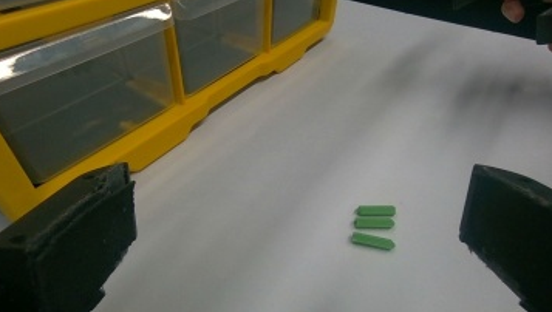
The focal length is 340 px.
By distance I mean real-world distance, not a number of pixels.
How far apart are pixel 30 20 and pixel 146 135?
0.340 feet

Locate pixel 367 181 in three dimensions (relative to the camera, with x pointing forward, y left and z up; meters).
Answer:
(0.252, -0.068, -0.019)

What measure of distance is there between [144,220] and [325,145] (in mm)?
149

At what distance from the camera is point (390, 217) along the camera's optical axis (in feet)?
0.748

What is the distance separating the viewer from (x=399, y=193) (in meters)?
0.245

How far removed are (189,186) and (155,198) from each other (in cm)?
2.4

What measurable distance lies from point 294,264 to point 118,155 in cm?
13.7

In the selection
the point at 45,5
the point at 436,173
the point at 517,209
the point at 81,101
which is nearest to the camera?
the point at 517,209

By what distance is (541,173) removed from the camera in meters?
0.270

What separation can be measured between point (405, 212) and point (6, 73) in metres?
0.241

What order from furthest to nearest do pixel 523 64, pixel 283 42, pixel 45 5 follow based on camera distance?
pixel 523 64 → pixel 283 42 → pixel 45 5

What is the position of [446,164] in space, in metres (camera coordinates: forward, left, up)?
(0.272, -0.136, -0.007)

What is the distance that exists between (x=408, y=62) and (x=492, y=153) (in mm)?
158

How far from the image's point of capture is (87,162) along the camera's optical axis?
21.5 cm

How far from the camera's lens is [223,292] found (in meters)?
0.183

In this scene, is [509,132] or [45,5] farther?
[509,132]

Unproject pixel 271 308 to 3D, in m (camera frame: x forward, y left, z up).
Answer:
(0.179, 0.003, -0.081)

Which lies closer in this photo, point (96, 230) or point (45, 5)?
point (96, 230)

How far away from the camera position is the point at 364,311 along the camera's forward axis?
0.595 feet

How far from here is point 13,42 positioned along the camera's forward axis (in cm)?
14.8

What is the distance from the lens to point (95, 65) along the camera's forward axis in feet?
0.637

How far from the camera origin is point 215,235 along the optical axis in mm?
210

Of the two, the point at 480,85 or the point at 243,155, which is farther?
the point at 480,85
